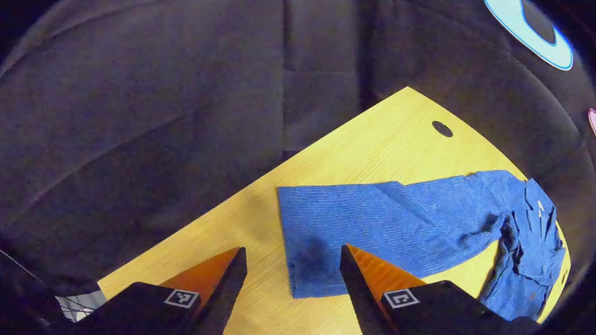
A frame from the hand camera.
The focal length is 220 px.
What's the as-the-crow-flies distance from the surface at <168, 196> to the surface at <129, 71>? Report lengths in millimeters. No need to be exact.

459

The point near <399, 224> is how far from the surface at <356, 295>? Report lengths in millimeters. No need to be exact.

156

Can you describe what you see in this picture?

A blue ribbed garment lies partly spread out on a yellow wooden table in front of black fabric, with two orange and black gripper fingers reaching in from the bottom.

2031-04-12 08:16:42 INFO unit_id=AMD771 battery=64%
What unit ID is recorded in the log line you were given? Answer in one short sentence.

The unit ID is AMD771.

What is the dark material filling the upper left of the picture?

Black fabric

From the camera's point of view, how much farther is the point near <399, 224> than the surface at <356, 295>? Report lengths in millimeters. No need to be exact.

128

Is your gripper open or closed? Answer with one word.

Open

